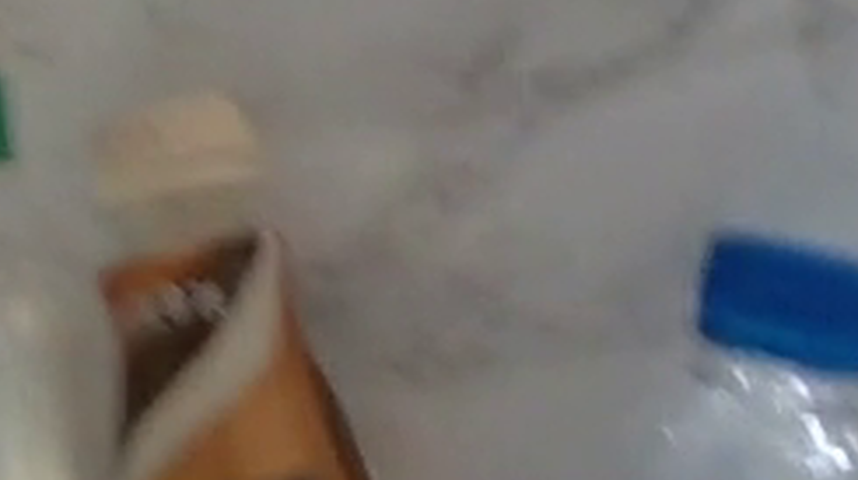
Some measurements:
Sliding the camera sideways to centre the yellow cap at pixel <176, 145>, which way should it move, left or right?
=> Left.
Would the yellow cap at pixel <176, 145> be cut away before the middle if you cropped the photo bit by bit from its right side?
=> No.
